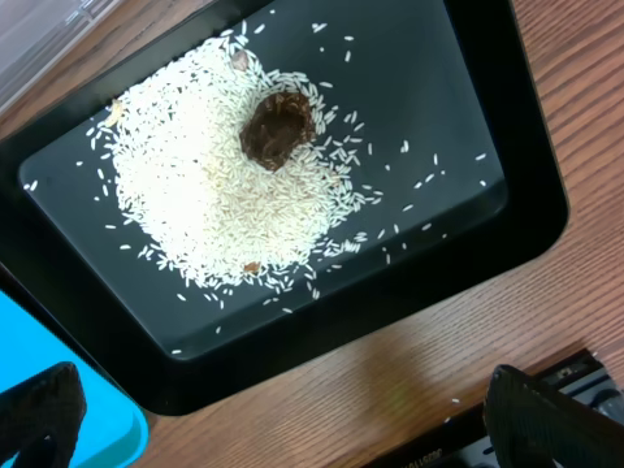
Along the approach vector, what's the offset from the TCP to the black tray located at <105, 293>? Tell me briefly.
About 158mm along the axis.
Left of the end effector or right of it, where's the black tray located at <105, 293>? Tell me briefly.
Left, that's it.
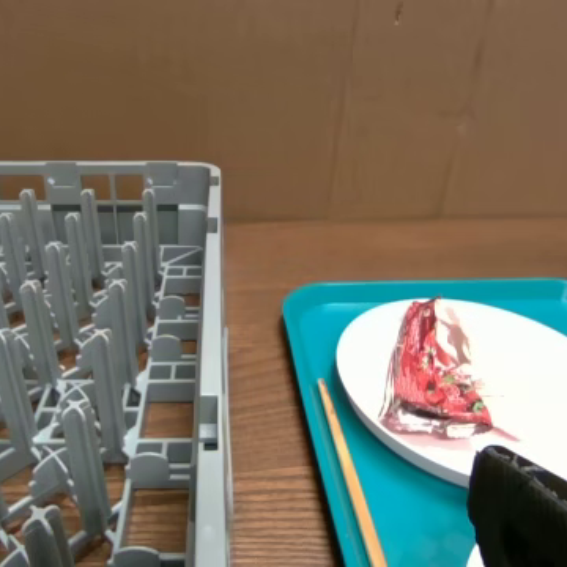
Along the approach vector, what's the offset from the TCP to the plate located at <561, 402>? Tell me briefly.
About 199mm along the axis.
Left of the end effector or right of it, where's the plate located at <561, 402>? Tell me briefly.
Right, that's it.
